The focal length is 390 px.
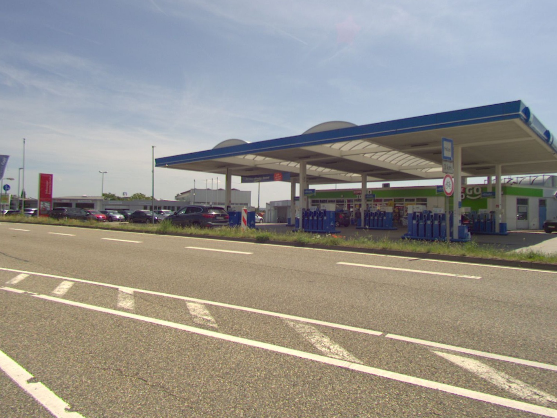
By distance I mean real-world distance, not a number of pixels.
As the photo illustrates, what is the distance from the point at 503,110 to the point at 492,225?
47.4 feet

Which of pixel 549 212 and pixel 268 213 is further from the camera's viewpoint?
pixel 268 213

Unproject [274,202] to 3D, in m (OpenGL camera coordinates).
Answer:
(-0.68, 0.97, -61.10)

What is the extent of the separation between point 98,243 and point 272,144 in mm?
11869

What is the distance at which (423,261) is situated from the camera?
9.41 meters

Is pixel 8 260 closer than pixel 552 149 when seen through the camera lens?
Yes

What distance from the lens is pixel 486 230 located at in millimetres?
27797

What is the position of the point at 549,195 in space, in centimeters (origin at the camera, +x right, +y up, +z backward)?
(2389, 117, -3509)

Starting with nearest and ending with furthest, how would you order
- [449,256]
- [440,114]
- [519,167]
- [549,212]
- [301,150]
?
[449,256], [440,114], [301,150], [519,167], [549,212]

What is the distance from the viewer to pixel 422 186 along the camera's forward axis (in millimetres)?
37914

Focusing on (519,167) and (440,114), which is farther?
(519,167)

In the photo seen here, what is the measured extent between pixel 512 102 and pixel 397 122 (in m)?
4.62

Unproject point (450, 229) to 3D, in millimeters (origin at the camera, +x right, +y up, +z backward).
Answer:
(9115, -1043, -20974)

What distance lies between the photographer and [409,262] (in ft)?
30.1

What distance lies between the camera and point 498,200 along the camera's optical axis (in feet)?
90.2

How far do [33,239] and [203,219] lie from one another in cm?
744

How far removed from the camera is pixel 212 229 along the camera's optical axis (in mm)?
17422

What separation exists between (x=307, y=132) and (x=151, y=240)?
10687mm

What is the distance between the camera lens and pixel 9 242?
15.2 m

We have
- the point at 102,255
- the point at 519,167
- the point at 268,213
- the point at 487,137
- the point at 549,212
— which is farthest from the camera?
the point at 268,213

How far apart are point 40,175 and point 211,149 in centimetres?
1784

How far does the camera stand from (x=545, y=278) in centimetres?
720

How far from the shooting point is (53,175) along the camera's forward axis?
35005mm
